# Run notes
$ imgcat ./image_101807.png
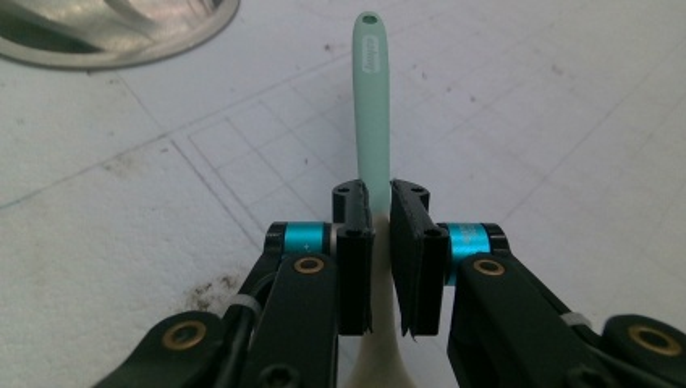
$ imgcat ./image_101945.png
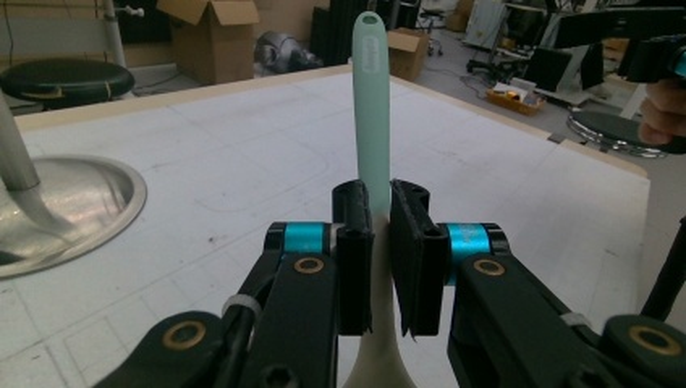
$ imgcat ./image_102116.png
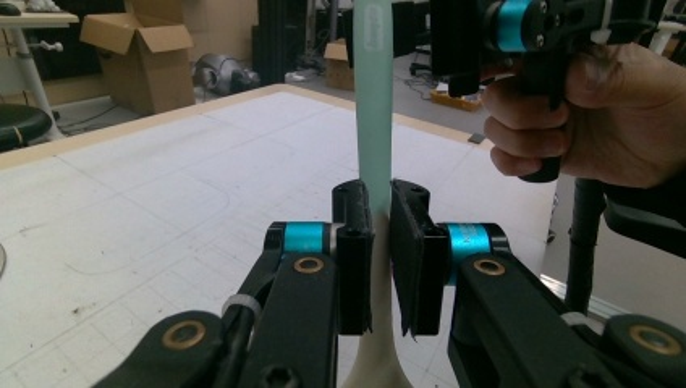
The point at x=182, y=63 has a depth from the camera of 210.2 cm.
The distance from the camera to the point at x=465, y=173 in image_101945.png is 40.3 cm.
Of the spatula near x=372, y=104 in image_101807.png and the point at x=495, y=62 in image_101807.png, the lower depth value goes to the spatula near x=372, y=104 in image_101807.png.
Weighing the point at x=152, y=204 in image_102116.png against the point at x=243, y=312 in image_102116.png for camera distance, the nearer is the point at x=243, y=312 in image_102116.png.
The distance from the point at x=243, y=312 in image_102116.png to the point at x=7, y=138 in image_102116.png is 121.9 cm.
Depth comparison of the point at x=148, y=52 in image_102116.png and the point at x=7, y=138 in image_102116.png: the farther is the point at x=148, y=52 in image_102116.png.
